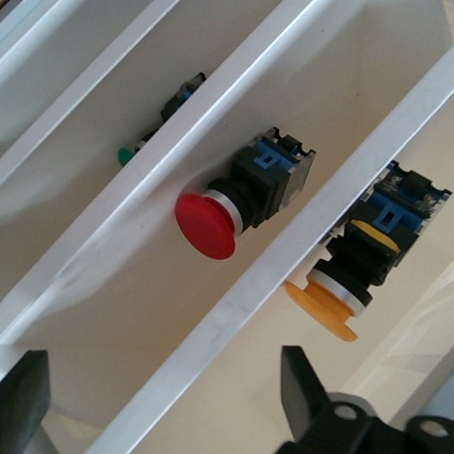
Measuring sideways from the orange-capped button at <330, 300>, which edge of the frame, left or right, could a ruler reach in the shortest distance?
Right
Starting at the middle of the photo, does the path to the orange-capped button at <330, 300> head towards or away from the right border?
Towards
